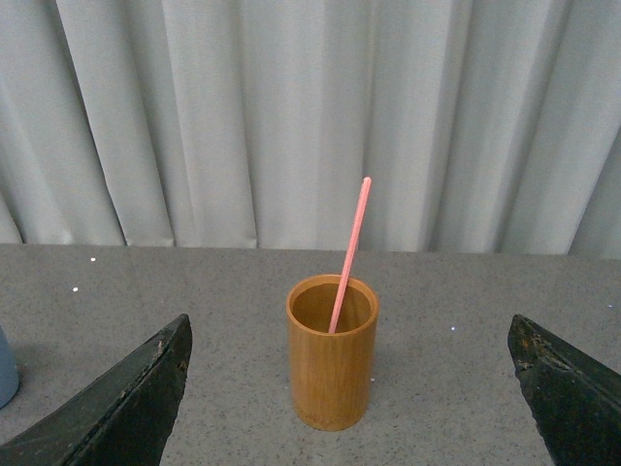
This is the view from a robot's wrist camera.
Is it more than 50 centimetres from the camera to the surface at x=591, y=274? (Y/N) Y
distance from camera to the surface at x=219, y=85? Around 51.1 centimetres
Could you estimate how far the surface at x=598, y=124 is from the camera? Around 54.0 centimetres
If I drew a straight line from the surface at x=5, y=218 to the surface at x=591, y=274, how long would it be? Around 96.5 centimetres
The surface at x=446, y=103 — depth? Around 53.9 centimetres
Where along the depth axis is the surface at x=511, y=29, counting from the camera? Around 50.0 centimetres
